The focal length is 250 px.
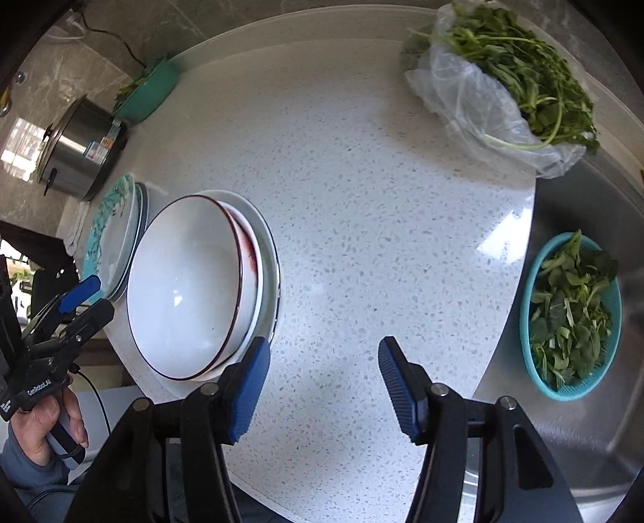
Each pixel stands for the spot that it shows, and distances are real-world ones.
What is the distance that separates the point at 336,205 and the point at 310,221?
0.026m

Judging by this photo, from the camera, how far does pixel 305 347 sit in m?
0.182

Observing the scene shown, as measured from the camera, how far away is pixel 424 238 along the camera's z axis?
0.555 ft

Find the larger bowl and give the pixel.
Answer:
(268, 250)

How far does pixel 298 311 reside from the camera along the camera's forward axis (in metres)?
0.189

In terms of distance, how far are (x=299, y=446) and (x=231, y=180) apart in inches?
10.45

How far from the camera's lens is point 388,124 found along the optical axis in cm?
19.5

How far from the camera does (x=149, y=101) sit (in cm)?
36.3

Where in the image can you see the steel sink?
[584,423]

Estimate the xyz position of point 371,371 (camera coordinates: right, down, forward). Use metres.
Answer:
(0.035, 0.070, 0.164)

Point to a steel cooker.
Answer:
(77, 149)

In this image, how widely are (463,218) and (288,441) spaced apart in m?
0.227

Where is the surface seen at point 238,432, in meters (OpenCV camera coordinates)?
(-0.028, 0.052, 0.065)

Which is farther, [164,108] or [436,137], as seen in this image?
[164,108]

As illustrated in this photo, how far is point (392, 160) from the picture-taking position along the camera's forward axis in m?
0.188

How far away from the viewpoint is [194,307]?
7.74 inches

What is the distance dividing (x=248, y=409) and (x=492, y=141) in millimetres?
222

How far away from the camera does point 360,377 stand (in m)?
0.165

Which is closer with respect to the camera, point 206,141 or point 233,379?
point 233,379
